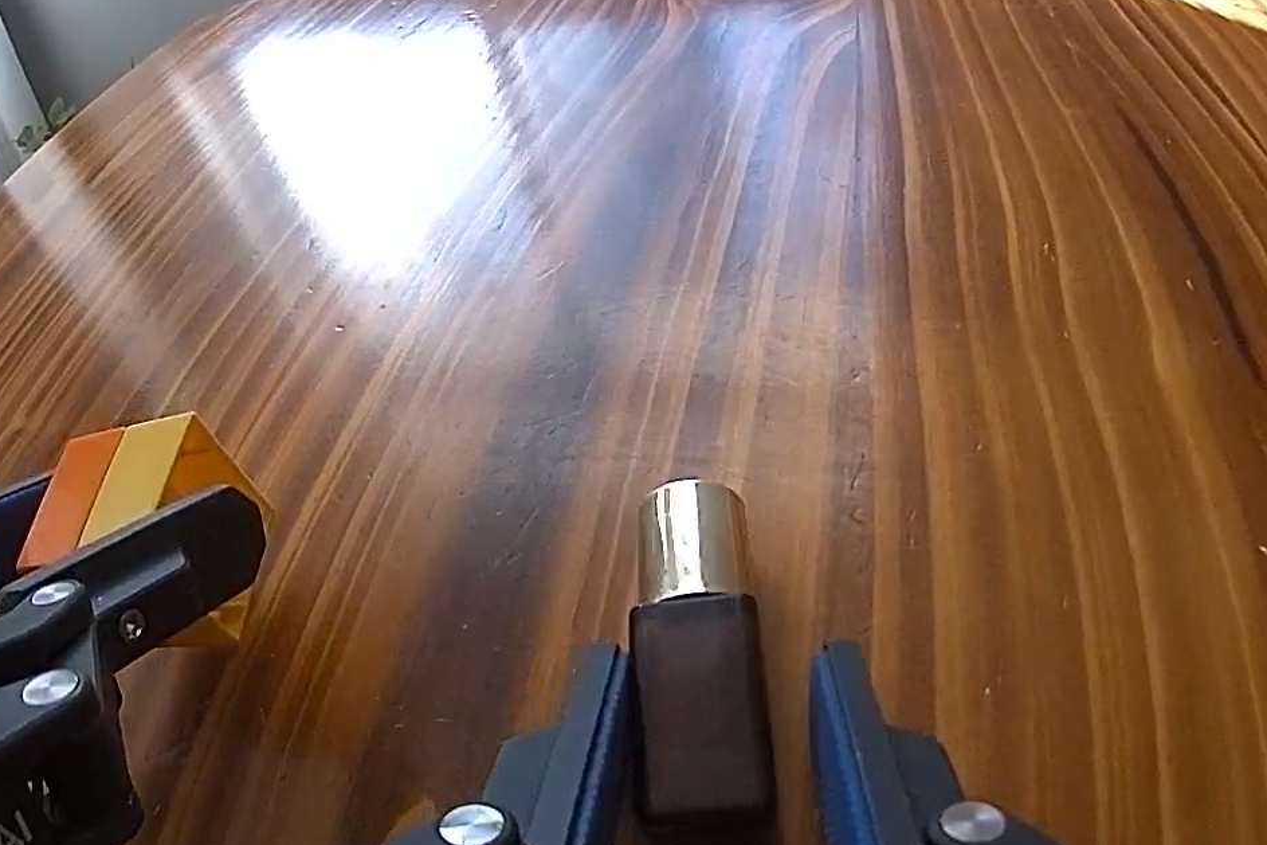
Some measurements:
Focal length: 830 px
**Question:** To stop the bricks located at column 121, row 474 from being pushed sideways into the shiny gold cap located at column 690, row 535, which side of the bricks located at column 121, row 474 should a stopper go on, left or right, as the camera sees it?
**Answer:** right

**Question:** From the viewpoint of someone looking out from the camera, is the bricks located at column 121, row 474 on their left or right?
**Answer:** left

